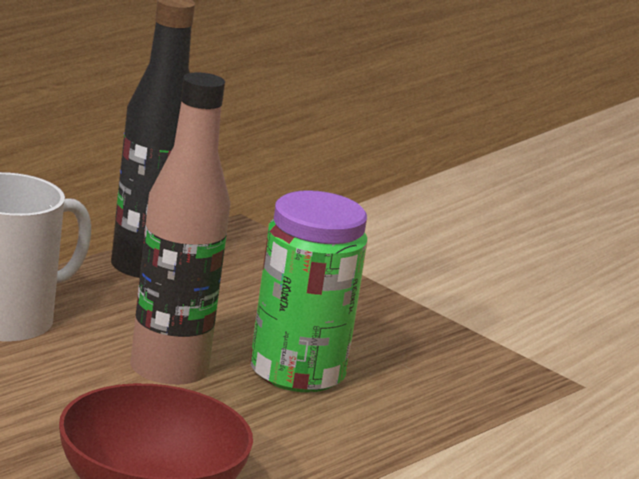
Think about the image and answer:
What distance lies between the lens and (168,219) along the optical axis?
1439 millimetres

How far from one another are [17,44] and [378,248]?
2.524m

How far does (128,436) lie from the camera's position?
4.522 ft

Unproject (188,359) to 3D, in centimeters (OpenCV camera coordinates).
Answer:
(-9.8, 8.9, 148.3)

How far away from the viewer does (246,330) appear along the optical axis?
5.216ft

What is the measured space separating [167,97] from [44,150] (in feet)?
6.832

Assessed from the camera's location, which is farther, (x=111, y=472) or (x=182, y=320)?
(x=182, y=320)

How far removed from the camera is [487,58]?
4.532 metres

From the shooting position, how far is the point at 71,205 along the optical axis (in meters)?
1.548

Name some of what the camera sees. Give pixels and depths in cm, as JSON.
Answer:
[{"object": "jar", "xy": [309, 291], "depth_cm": 146.5}]

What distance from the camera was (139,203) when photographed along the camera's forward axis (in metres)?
1.627

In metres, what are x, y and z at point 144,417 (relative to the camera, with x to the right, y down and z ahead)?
(-0.122, 0.124, 1.385)

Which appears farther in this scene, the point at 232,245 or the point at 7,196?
the point at 232,245

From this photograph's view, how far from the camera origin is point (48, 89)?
155.41 inches

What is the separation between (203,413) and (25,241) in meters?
0.211

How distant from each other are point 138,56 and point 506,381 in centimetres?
273.7

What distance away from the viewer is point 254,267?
1.703m

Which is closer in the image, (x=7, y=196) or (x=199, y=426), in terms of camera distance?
(x=199, y=426)
